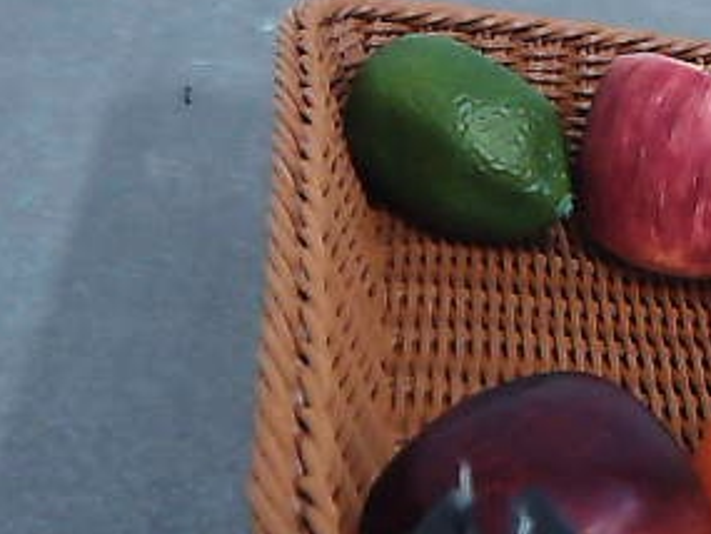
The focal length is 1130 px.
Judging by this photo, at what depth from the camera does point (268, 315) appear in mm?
243

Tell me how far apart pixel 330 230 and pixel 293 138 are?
3.6cm

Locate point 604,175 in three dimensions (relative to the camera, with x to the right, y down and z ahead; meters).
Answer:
(0.078, -0.029, 0.348)

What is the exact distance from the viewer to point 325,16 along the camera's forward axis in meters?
0.386

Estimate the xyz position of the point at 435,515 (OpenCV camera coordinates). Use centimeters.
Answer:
(0.8, 2.6, 11.8)

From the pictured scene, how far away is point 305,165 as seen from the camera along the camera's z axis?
29.4 centimetres

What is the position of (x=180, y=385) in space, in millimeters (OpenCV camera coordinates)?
(-47, 32, 317)

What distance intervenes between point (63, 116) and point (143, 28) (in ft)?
0.297

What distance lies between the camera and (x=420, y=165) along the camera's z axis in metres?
0.356

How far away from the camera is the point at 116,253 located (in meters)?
0.366

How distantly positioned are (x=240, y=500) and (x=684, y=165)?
0.160 meters

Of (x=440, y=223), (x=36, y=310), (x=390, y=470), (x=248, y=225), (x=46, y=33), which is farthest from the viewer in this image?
(x=46, y=33)

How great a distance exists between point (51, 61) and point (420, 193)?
0.622 ft

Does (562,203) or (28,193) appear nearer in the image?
(562,203)

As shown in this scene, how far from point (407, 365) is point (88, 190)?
139mm

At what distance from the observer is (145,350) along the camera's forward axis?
1.077 ft

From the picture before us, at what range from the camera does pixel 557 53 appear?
408mm

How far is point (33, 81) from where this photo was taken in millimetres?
456

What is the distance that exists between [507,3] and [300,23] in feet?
0.861

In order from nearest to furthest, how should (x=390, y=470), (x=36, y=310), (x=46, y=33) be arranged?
(x=390, y=470), (x=36, y=310), (x=46, y=33)

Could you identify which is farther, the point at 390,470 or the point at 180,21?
the point at 180,21

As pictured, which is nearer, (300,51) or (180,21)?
(300,51)

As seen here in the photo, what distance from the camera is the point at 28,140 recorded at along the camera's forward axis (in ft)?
1.370
